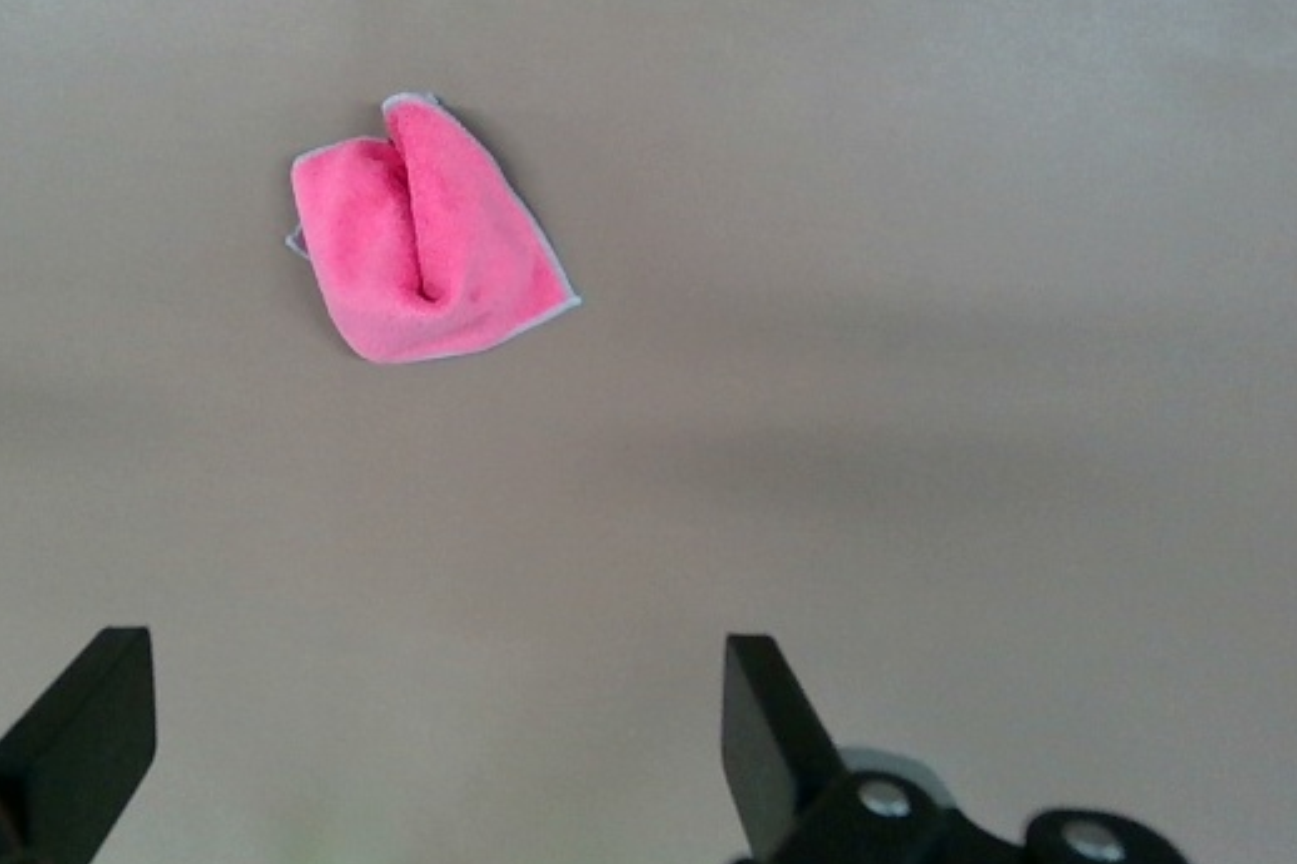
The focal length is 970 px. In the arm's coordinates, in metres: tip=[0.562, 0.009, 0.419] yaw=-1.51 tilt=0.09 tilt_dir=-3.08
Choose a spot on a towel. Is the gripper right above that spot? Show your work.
Towel: pixel (426, 236)
Going straight down, the gripper lands at: (484, 275)
Gap right in the image ≈ -0.030 m
Gap up in the image ≈ 0.022 m
Image right, in the arm's axes = (cos(yaw), sin(yaw)) = (cos(-1.51), sin(-1.51)) = (0.061, -0.998)
Image up, in the arm's axes = (-sin(yaw), cos(yaw)) = (0.998, 0.061)
Move = gap right * image right + gap up * image up = -0.030 * (0.061, -0.998) + 0.022 * (0.998, 0.061) = (0.020, 0.031) m
Target = tip + move = (0.562, 0.009) + (0.020, 0.031) = (0.582, 0.040) m
Length of the move = sqrt(0.020^2 + 0.031^2) = 0.037 m
Lined up (within 0.02 m)? 0.037 >= 0.02, so no
